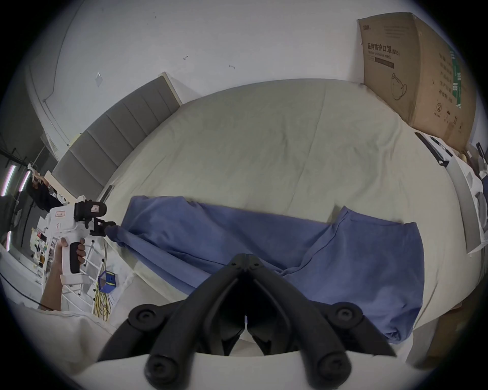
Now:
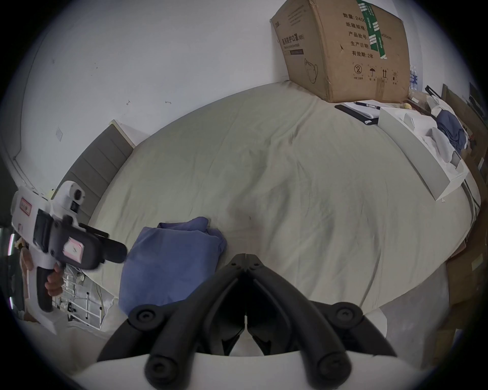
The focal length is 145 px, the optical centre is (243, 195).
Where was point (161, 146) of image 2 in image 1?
[223, 108]
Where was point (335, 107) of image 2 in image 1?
[415, 133]
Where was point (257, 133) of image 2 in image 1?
[355, 131]
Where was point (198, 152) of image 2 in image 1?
[285, 128]
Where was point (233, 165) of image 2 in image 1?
[340, 158]
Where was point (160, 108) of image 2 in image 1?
[221, 71]
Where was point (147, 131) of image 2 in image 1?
[200, 91]
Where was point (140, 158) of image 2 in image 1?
[193, 116]
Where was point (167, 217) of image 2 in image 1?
[250, 195]
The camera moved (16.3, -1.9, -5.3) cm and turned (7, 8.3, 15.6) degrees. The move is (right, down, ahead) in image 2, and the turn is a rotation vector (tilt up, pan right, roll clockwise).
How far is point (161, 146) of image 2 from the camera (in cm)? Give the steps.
In image 1: (223, 108)
Lens distortion: too large to triangulate
Depth by eye ≈ 67.2 cm
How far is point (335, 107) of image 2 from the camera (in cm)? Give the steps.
In image 1: (415, 133)
Lens distortion: too large to triangulate
Depth by eye ≈ 38.5 cm
